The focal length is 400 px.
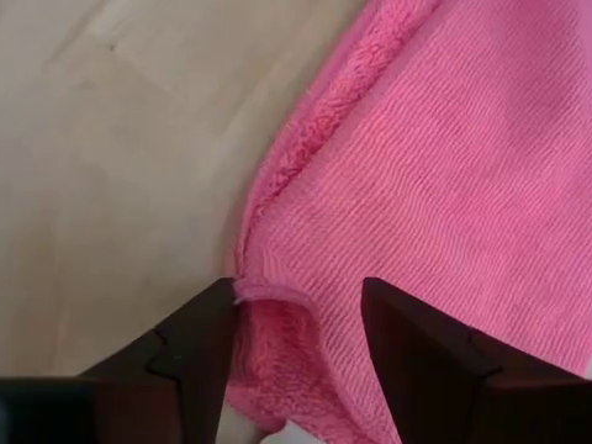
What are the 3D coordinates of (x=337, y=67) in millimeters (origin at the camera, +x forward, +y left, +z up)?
(134, -13, 51)

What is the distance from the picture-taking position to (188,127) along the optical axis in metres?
0.11

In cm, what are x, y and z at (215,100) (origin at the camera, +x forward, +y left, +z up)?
(11.7, 2.4, 3.6)

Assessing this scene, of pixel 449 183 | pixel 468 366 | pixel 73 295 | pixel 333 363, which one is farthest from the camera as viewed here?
pixel 449 183

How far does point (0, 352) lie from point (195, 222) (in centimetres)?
5.5

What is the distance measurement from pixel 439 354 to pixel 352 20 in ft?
0.40

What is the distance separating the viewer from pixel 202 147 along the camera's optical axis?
11.4 cm

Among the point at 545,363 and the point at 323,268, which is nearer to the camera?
the point at 545,363

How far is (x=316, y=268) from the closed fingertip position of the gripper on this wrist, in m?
0.01

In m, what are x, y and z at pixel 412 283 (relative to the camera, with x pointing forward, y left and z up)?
(0.134, -0.038, -0.020)

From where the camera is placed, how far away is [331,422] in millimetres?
116

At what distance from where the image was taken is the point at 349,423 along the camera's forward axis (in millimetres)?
118

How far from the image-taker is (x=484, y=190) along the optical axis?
0.15 m

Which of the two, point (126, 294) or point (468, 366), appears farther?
point (126, 294)

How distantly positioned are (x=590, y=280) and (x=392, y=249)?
9.9 cm

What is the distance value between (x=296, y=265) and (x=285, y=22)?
0.262ft

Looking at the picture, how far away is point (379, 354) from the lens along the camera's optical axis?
3.78 inches

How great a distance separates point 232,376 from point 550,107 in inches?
6.35

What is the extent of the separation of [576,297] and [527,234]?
3.5 centimetres

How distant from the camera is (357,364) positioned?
12.0cm

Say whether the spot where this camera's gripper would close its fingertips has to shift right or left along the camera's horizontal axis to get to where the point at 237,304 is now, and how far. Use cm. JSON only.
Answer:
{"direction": "left", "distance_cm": 1.8}

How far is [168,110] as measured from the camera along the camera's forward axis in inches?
4.35

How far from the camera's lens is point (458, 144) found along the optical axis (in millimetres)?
150

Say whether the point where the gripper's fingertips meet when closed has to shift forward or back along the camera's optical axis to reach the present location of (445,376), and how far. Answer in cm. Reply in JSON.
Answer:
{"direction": "back", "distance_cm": 4.0}

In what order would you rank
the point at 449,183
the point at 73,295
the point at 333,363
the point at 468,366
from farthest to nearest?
the point at 449,183 > the point at 333,363 > the point at 73,295 > the point at 468,366

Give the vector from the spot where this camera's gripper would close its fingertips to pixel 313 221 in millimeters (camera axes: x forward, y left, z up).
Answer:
(10, -2, 19)
